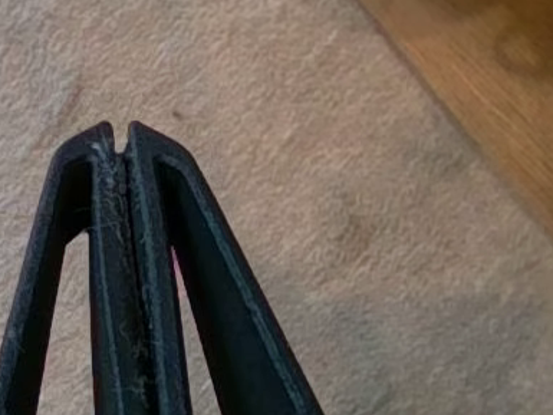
camera depth of point x=400, y=85: 68.4 cm
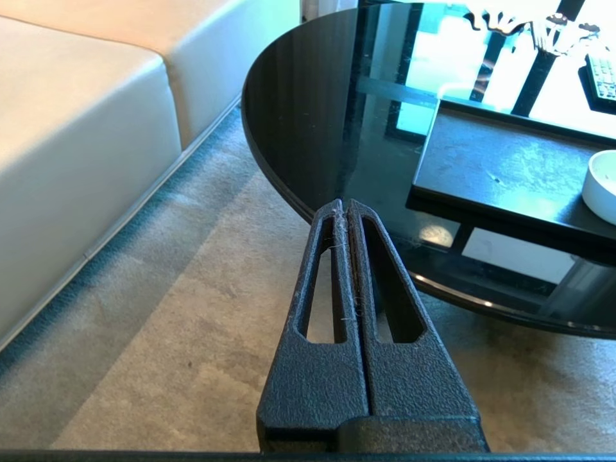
camera depth of point x=62, y=74: 79.1 cm
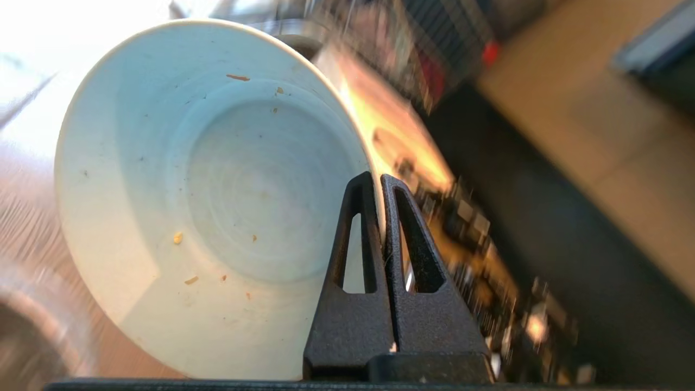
camera depth of point x=45, y=137: 55.2 cm
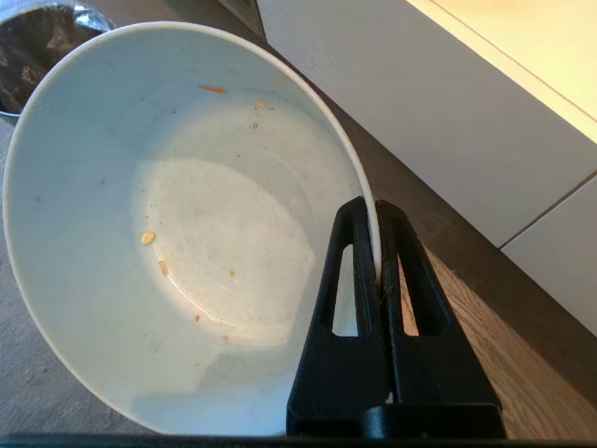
camera depth of point x=479, y=292: 68.3 cm
